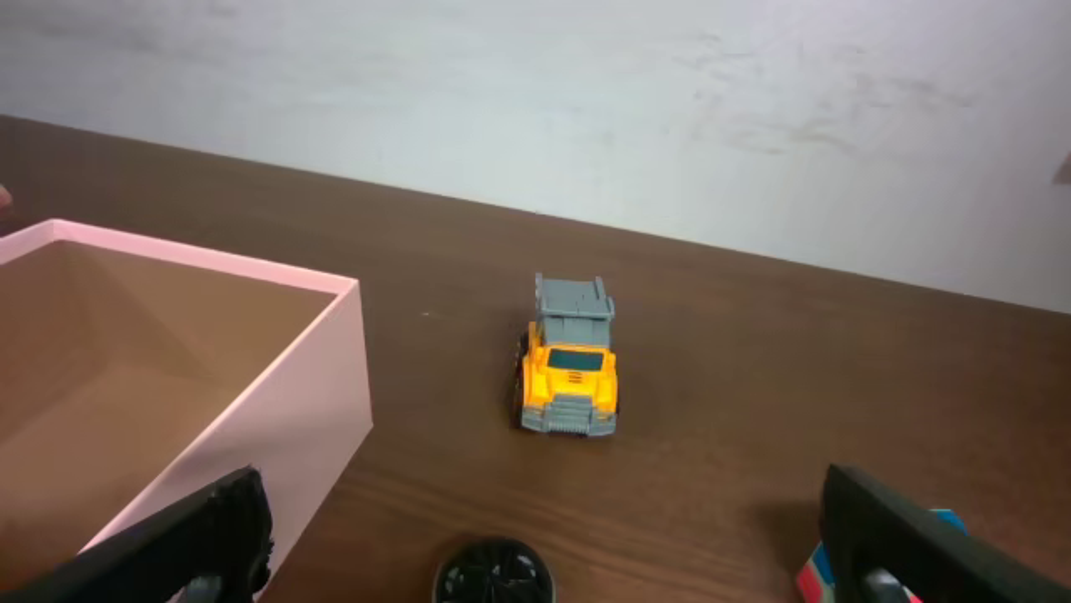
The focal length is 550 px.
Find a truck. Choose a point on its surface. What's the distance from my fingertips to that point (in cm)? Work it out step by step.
Where the fingertips would meet: at (529, 499), depth: about 9.5 cm
Truck: at (566, 360), depth: about 32.5 cm
Ahead = object depth - fingertip depth = 32.5 - 9.5 = 23.0 cm
Right of the fingertips: about 2.2 cm
Down from the fingertips: about 0.2 cm
Total distance = sqrt(ahead^2 + right^2 + down^2) = sqrt(23.0^2 + 2.2^2 + 0.2^2) = 23.1 cm
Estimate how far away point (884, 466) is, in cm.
34.1
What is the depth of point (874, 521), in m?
0.08
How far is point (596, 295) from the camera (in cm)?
35.6
